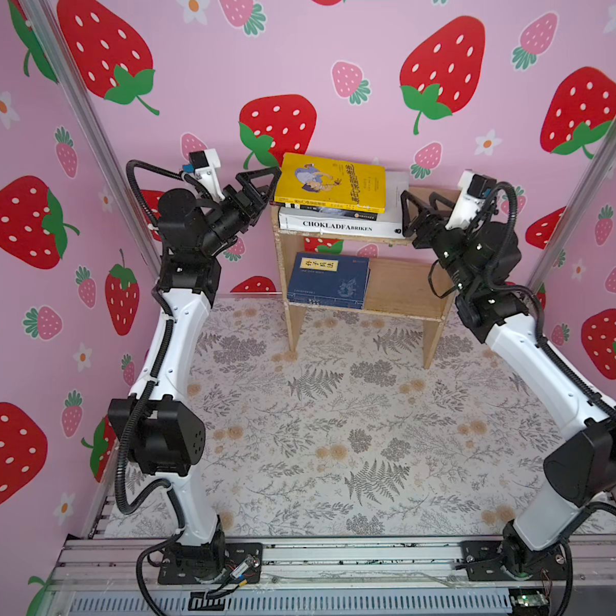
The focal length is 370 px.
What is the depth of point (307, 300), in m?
0.904
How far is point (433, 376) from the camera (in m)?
1.049
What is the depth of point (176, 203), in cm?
55.3
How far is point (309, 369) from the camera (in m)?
1.062
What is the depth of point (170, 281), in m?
0.581
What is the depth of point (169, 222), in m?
0.539
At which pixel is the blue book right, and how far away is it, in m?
(336, 281), 0.914 m
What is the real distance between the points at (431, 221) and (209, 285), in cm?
37.5
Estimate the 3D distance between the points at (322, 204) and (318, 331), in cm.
50.7
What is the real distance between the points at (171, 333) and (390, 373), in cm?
66.4
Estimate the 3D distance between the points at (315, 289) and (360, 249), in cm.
32.3
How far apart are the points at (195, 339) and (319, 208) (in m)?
0.342
